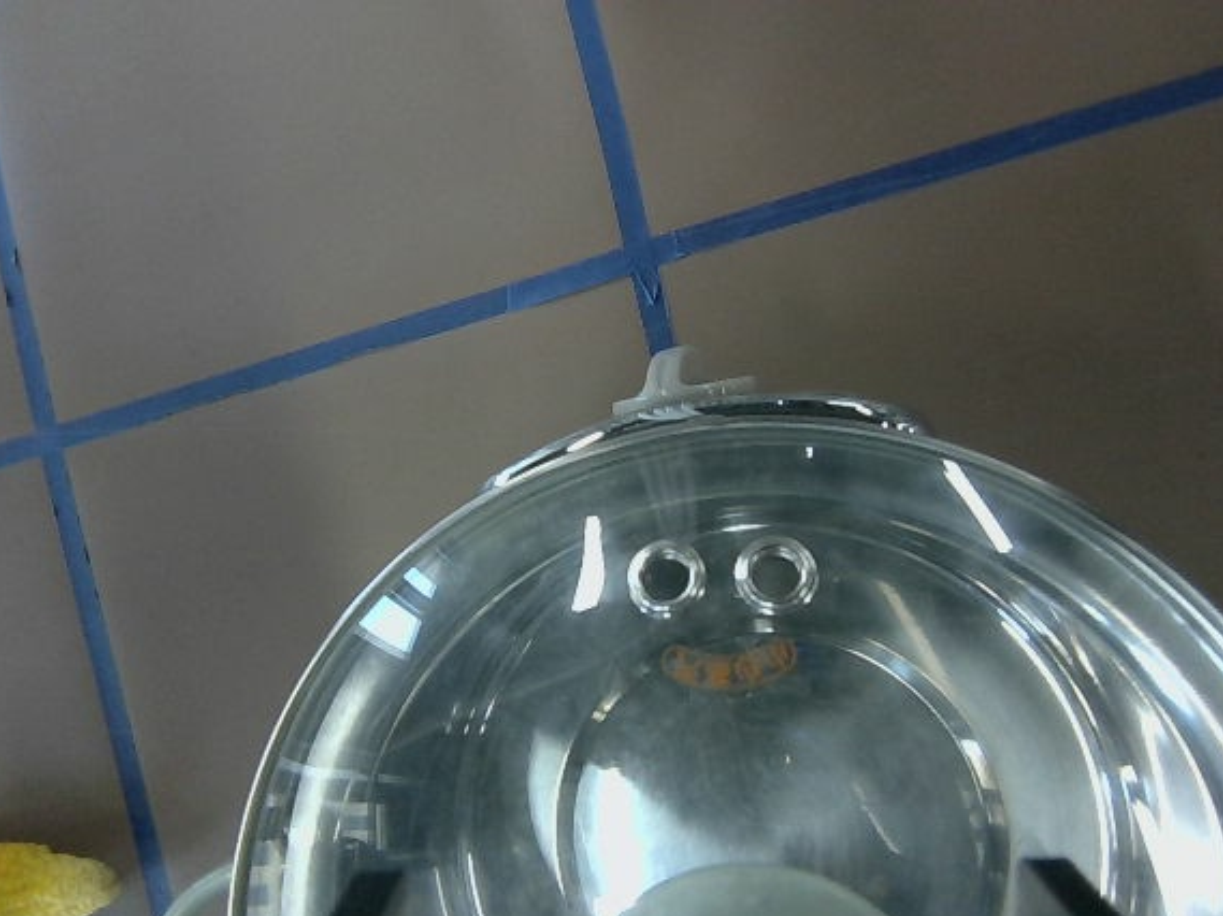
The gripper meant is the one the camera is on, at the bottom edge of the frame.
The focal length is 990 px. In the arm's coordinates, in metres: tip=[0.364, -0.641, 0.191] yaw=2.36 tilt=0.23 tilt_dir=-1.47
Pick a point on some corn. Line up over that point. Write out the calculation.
Corn: at (7, 893)
Spot straight below the gripper: (757, 737)
Gap right in the image ≈ -0.269 m
Gap up in the image ≈ -0.063 m
Image right, in the arm's axes = (cos(yaw), sin(yaw)) = (cos(2.36), sin(2.36)) = (-0.710, 0.704)
Image up, in the arm's axes = (-sin(yaw), cos(yaw)) = (-0.704, -0.710)
Move = gap right × image right + gap up × image up = -0.269 × (-0.710, 0.704) + (-0.063) × (-0.704, -0.710) = (0.235, -0.145) m
New position = tip + move = (0.364, -0.641) + (0.235, -0.145) = (0.599, -0.786) m
Length of the move = √(0.235² + (-0.145)²) = 0.276 m
Lined up to begin with (within 0.02 m)? 0.276 ≥ 0.02, so no
